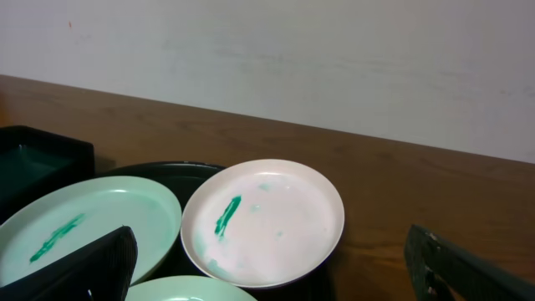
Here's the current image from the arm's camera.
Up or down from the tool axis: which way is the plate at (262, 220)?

down

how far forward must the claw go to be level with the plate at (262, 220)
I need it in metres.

0.189 metres

